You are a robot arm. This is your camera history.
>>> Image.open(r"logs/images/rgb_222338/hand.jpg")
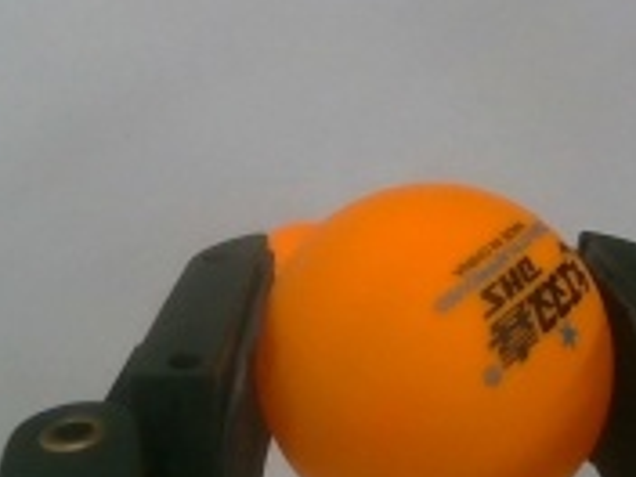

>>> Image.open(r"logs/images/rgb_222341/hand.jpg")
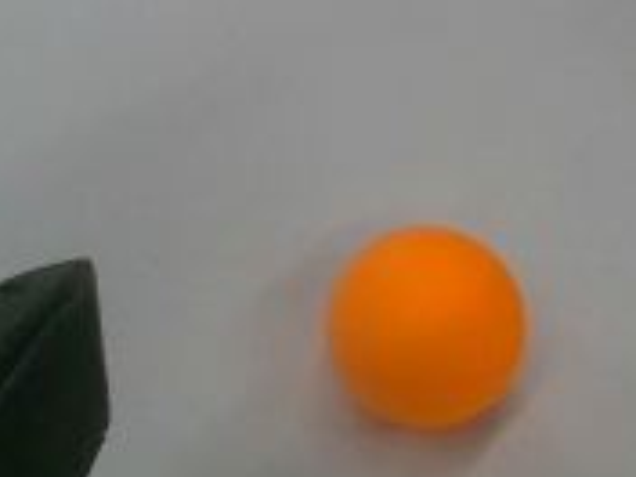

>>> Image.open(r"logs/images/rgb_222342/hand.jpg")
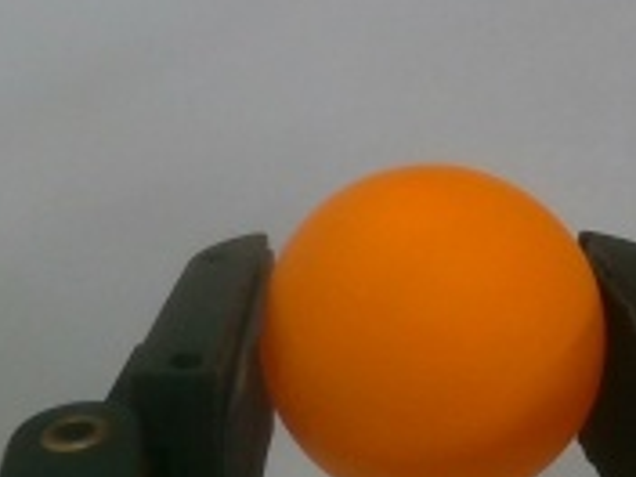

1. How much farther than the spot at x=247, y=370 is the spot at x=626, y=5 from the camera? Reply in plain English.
The front-to-back separation from the spot at x=247, y=370 back to the spot at x=626, y=5 is 21.9cm.
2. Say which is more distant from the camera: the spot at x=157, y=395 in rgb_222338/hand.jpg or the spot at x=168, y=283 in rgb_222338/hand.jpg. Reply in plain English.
Comparing how far the spot at x=157, y=395 in rgb_222338/hand.jpg and the spot at x=168, y=283 in rgb_222338/hand.jpg are from the camera, the farther is the spot at x=168, y=283 in rgb_222338/hand.jpg.
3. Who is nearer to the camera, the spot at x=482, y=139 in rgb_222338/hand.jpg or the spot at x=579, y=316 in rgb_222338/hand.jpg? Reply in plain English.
Of the spot at x=482, y=139 in rgb_222338/hand.jpg and the spot at x=579, y=316 in rgb_222338/hand.jpg, the lower depth value goes to the spot at x=579, y=316 in rgb_222338/hand.jpg.
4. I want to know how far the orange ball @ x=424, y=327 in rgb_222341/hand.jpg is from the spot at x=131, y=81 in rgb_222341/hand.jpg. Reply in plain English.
The distance from the orange ball @ x=424, y=327 in rgb_222341/hand.jpg to the spot at x=131, y=81 in rgb_222341/hand.jpg is 11.7cm.
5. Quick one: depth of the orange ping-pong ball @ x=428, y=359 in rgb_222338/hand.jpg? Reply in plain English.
The distance from the camera to the orange ping-pong ball @ x=428, y=359 in rgb_222338/hand.jpg is 6.5cm.
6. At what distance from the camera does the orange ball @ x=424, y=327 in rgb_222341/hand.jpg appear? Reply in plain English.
By my estimate, the orange ball @ x=424, y=327 in rgb_222341/hand.jpg is 14.1cm from the camera.
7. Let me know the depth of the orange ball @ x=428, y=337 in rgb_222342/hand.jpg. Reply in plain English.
The orange ball @ x=428, y=337 in rgb_222342/hand.jpg has a depth from the camera of 6.8cm.
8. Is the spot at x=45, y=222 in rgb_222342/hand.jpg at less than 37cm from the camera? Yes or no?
Yes.
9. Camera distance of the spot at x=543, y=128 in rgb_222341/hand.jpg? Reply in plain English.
Measured from the camera, the spot at x=543, y=128 in rgb_222341/hand.jpg is 22.1cm away.
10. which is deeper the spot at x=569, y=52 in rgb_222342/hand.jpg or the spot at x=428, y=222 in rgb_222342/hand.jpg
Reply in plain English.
Of the spot at x=569, y=52 in rgb_222342/hand.jpg and the spot at x=428, y=222 in rgb_222342/hand.jpg, the more distant from the viewpoint is the spot at x=569, y=52 in rgb_222342/hand.jpg.
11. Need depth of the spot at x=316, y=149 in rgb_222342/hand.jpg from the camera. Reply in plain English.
The spot at x=316, y=149 in rgb_222342/hand.jpg lies at roughly 24.2cm from the camera.
